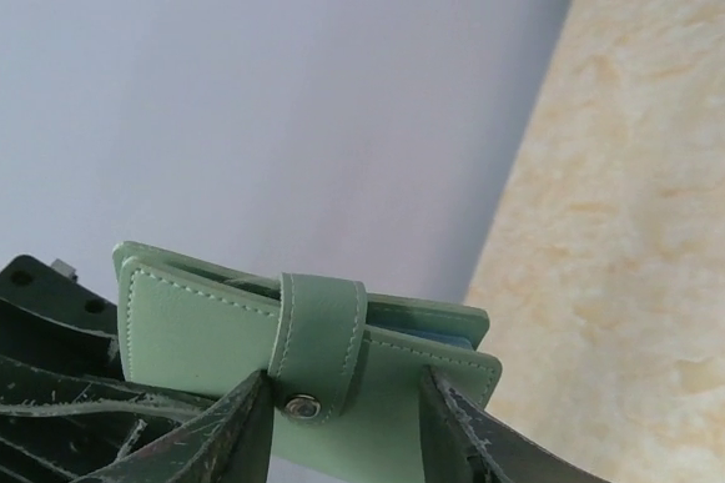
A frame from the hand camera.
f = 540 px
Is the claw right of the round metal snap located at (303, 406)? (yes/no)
yes
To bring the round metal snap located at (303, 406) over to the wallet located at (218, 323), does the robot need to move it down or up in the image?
up
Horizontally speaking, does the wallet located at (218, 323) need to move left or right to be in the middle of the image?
right
